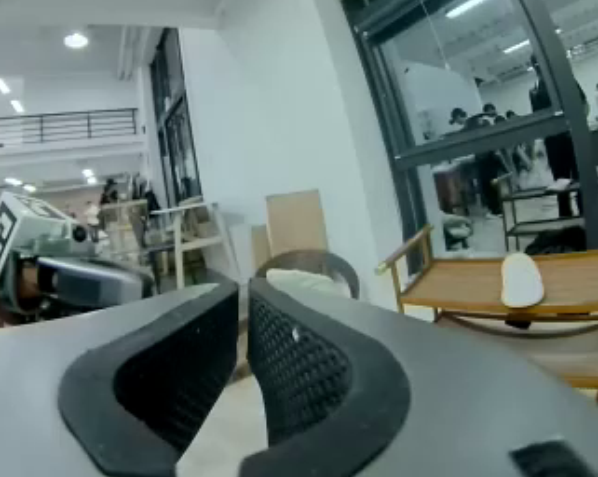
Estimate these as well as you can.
Compared with pixel (56, 235), pixel (392, 140) is farther from the lens by 1.26 meters.
The distance from the camera to pixel (302, 353) is 0.09 meters.
Relative to the camera, pixel (250, 127) sits at a depth of 2.04 meters.
